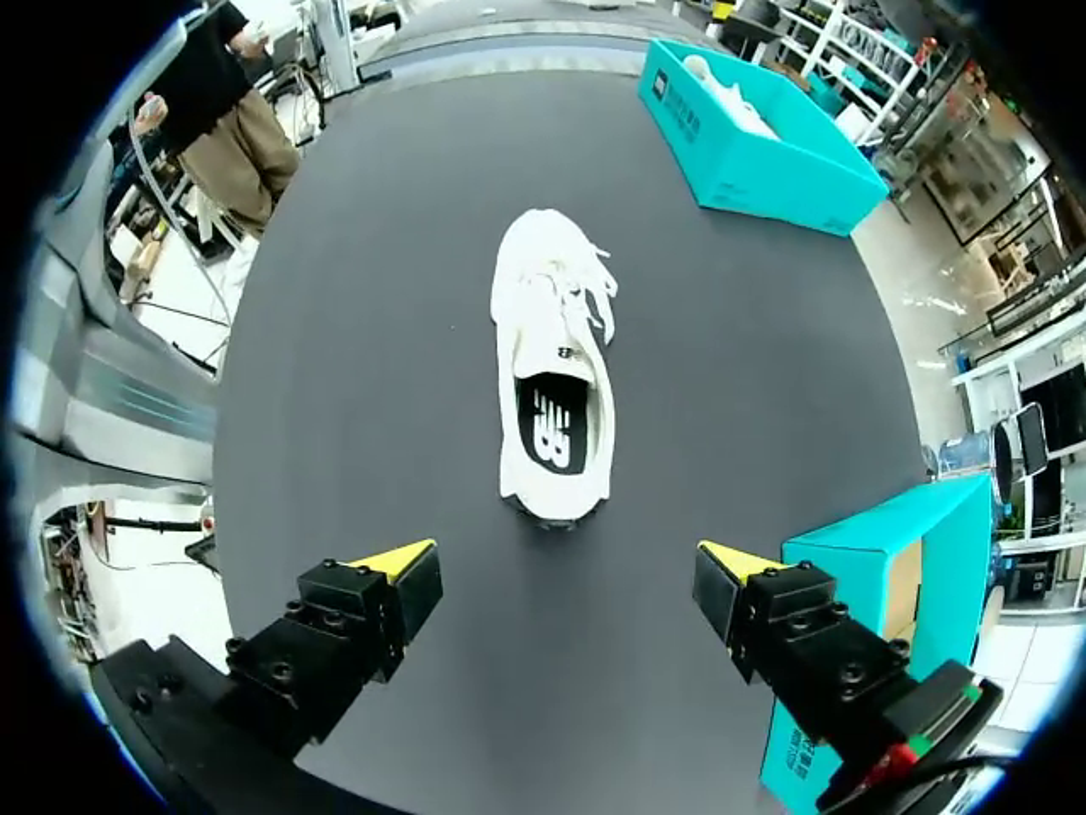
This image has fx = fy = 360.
gripper opening for the white shoe at (555, 398) - 7 cm.
distance camera to the white shoe at (555, 398) - 29 cm.
sensor-to-box at (808, 177) distance - 30 cm.
